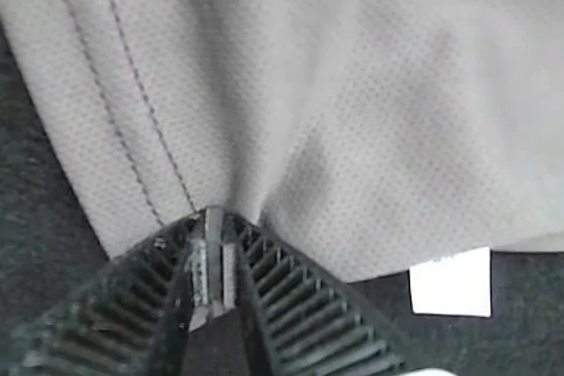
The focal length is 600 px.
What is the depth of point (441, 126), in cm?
16.0
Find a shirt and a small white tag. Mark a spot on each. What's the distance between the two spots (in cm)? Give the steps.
Shirt: pixel (389, 57), depth ≈ 15.9 cm
Small white tag: pixel (451, 283), depth ≈ 18.7 cm
Difference in the image plane ≈ 7.2 cm
Depth difference = 18.7 − 15.9 = 2.8 cm
Distance = √(difference in the image plane² + depth difference²) = √(7.2² + 2.8²) = 7.7 cm
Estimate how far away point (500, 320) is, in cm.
18.9
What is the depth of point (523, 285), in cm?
18.5
